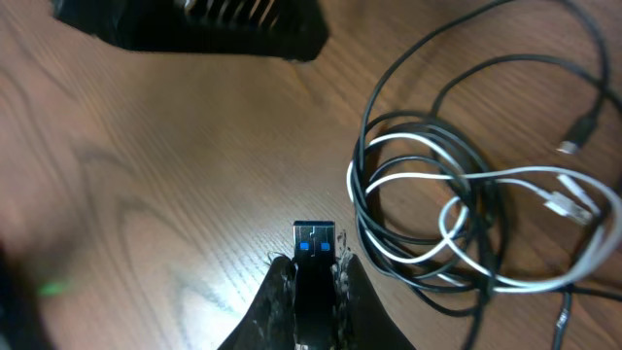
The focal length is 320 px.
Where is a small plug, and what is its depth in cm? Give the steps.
Pixel: (577, 135)
Endpoints: (563, 152), (593, 117)
Size in the image = sqrt((593 - 563)^2 + (152 - 117)^2) = 46 px
Actual size ≈ 3.4 cm
Distance from the camera = focal length * actual size / size in the image = 320 * 3.4 / 46 = 23.7 cm
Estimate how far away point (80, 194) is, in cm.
36.1
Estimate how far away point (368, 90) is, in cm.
28.6
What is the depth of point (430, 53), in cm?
27.6
